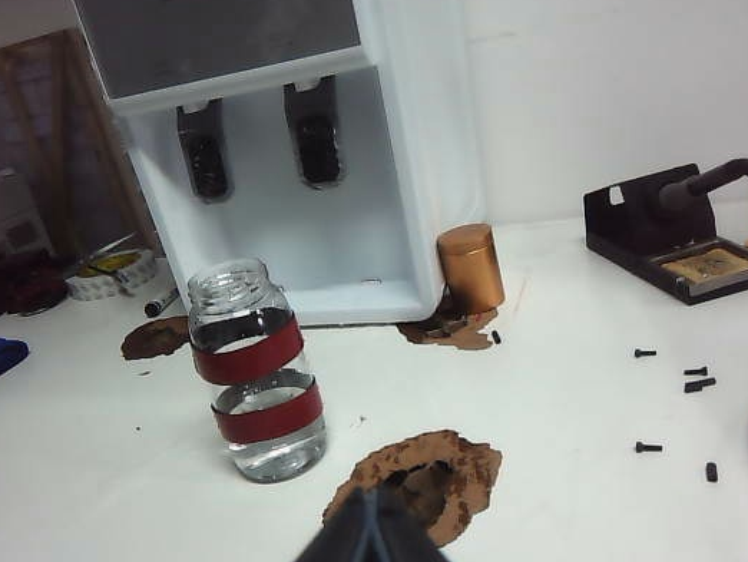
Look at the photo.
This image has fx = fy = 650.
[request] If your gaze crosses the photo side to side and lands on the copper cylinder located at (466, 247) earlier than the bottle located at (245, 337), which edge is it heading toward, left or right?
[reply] left
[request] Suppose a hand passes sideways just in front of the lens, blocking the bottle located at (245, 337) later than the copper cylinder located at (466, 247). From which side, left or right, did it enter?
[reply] right
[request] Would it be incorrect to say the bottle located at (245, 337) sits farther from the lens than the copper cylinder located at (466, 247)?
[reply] yes
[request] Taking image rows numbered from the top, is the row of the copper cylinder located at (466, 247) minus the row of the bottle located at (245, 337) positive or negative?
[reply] negative
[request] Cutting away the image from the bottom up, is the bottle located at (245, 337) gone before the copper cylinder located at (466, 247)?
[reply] yes
